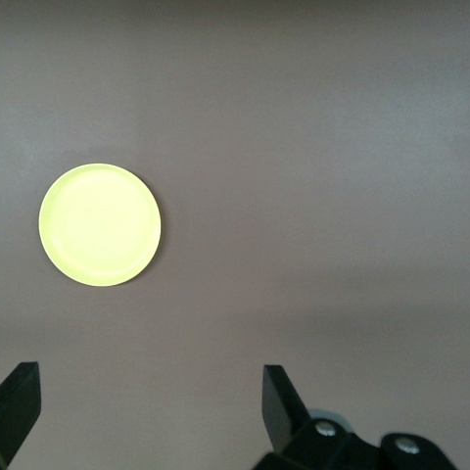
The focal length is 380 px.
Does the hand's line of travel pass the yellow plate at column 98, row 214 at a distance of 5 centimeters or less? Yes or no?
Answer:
no
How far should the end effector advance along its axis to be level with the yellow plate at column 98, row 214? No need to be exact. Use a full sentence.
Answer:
The yellow plate at column 98, row 214 lies ahead of the gripper tips, along the gripper axis, by 42 centimeters.
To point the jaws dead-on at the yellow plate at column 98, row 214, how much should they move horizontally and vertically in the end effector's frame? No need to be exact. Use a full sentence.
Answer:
Aligning the claw with the yellow plate at column 98, row 214 in the gripper's own frame takes 11 centimeters to the left and 4 centimeters up.
